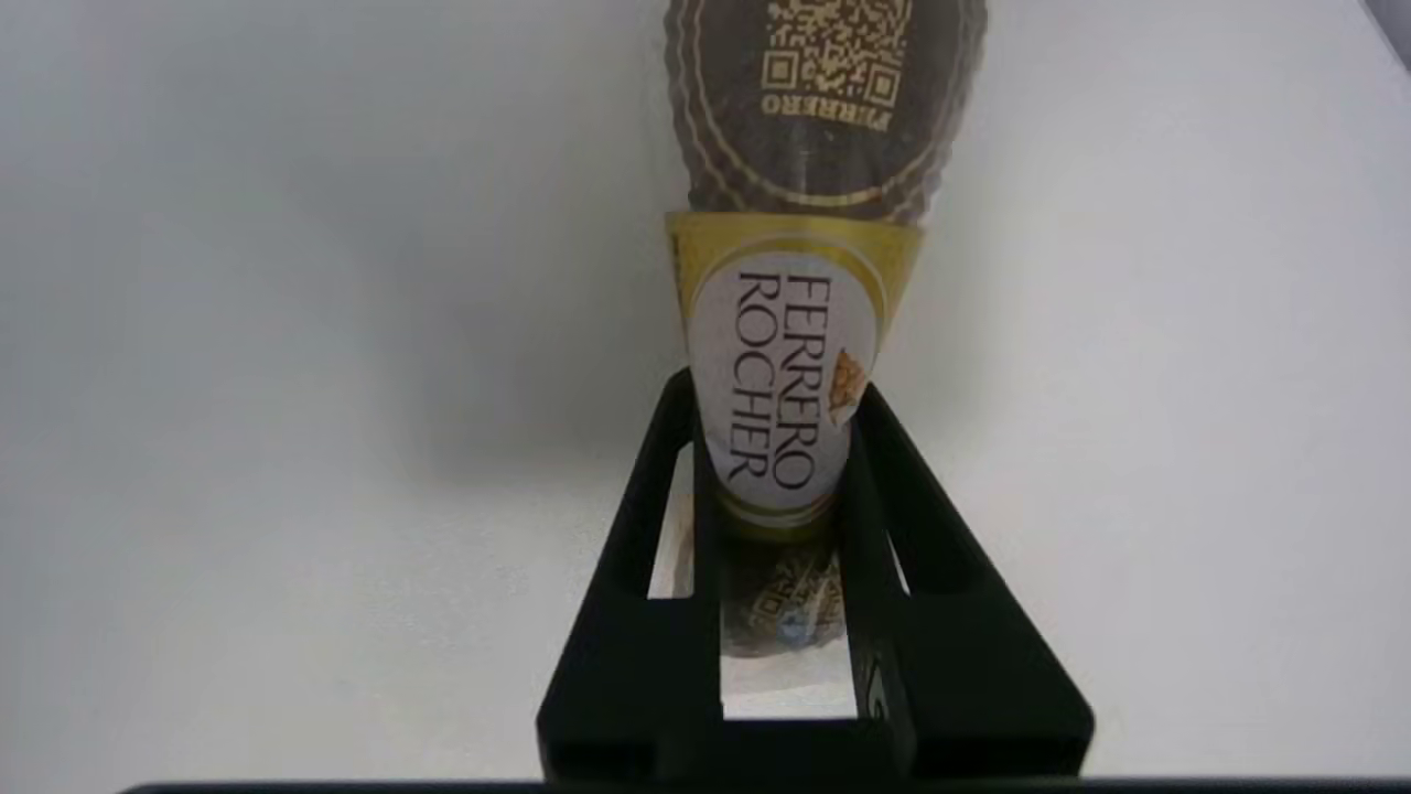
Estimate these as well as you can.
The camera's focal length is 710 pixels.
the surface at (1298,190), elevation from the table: 0.0 centimetres.
